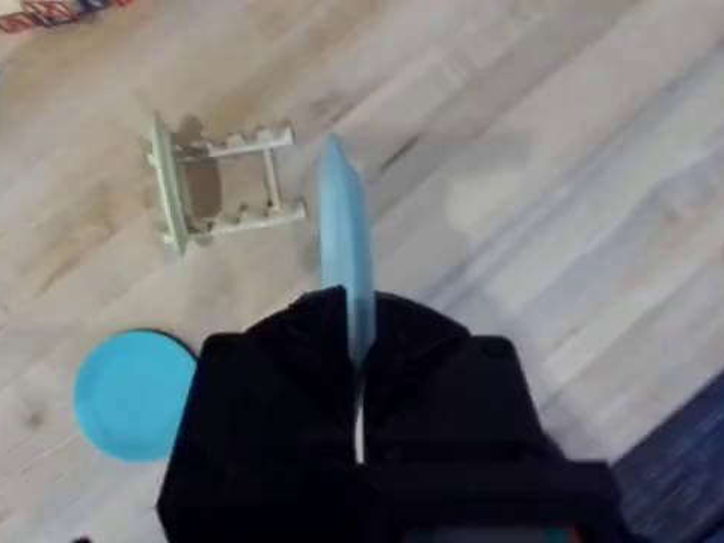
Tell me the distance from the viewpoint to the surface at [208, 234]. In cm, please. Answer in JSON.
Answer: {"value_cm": 48.0}
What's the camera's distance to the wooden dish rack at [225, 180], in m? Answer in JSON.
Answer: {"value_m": 0.494}
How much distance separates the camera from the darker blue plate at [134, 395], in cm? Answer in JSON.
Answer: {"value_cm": 48.9}
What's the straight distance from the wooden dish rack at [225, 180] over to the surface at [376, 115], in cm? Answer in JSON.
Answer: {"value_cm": 14.9}
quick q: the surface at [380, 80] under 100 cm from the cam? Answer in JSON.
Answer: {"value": true}
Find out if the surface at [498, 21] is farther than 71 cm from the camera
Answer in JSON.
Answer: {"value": false}
